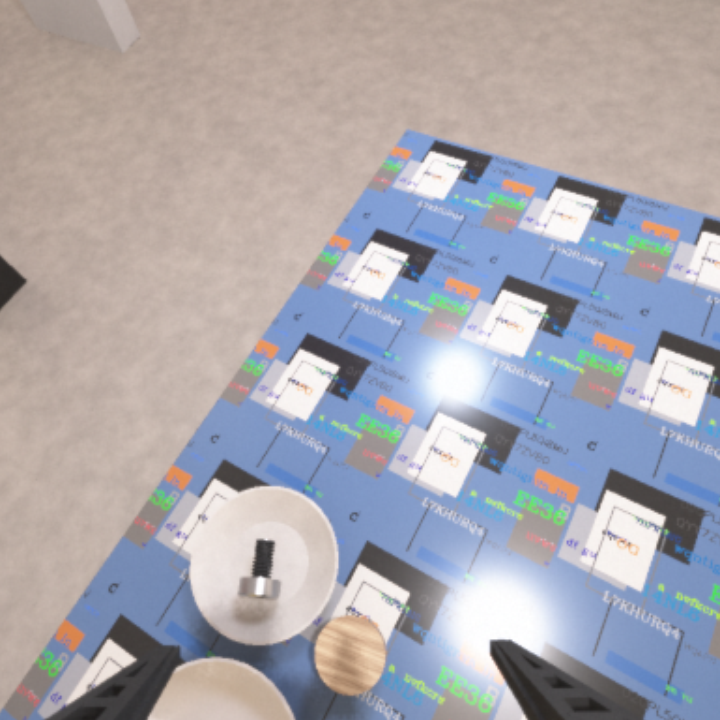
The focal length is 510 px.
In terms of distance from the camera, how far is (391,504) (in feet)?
1.63

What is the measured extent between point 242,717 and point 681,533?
42.4 centimetres

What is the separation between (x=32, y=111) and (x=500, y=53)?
6.358 feet

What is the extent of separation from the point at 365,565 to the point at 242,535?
0.409 feet

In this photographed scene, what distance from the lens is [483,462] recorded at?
512mm

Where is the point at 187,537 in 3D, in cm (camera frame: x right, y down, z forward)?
(-17.4, 18.0, 49.4)

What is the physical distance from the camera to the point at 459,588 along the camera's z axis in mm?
458

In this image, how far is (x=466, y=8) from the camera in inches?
87.59

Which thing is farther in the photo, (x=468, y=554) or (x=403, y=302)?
(x=403, y=302)

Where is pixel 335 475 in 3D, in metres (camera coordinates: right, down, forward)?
(-0.026, 0.120, 0.515)

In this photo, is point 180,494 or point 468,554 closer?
point 468,554

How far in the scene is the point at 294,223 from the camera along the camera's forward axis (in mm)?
1734

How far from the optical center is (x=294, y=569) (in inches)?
18.50

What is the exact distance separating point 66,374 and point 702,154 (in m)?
2.14

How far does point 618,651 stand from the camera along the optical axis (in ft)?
1.40

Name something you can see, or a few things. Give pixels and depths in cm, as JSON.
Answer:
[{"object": "cylinder", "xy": [350, 655], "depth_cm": 39.1}, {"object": "plate", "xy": [292, 563], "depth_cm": 47.2}]

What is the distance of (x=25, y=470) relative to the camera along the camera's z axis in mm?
1372
